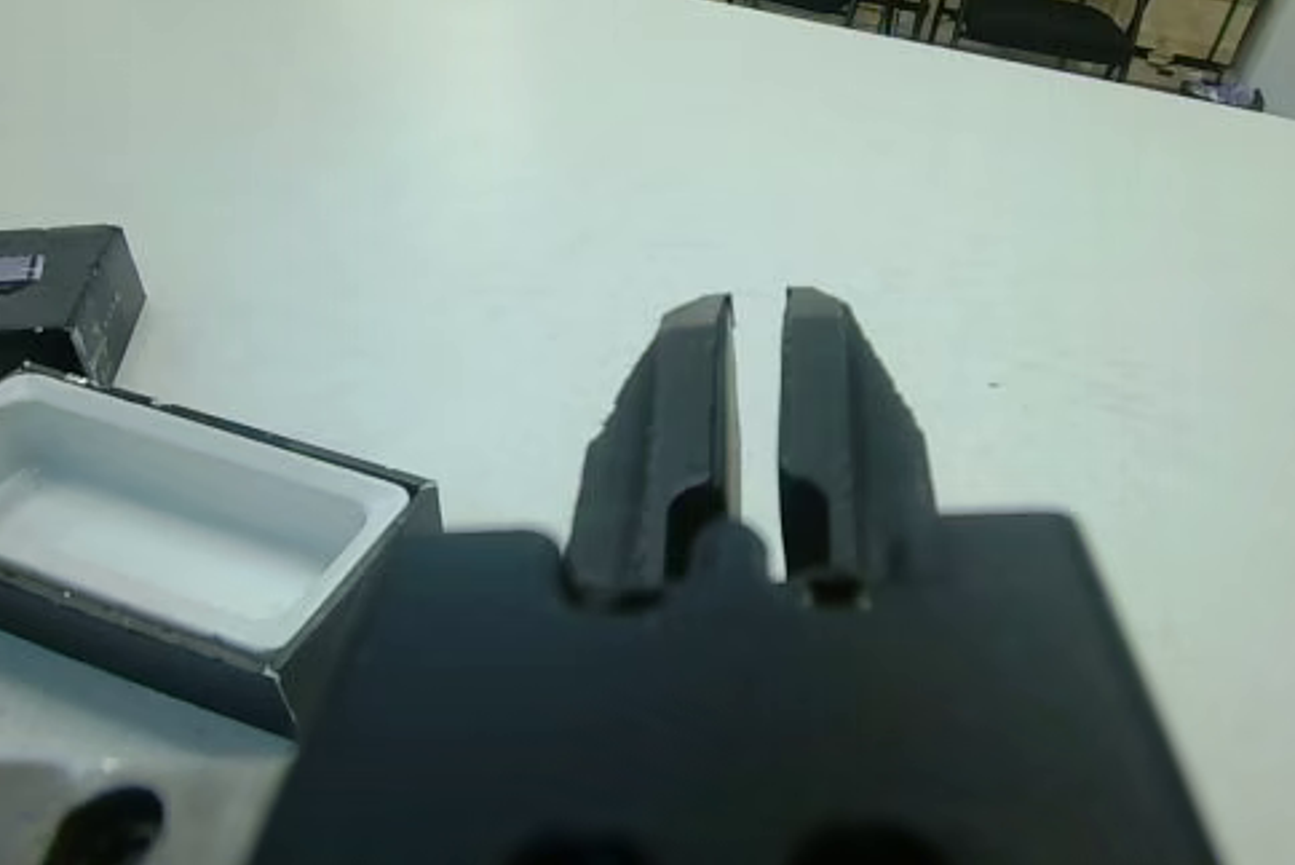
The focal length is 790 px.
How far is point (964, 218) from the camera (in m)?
0.364
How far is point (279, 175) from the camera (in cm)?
31.8
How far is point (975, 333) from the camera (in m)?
0.283
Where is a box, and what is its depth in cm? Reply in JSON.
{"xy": [196, 553], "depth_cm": 16.9}
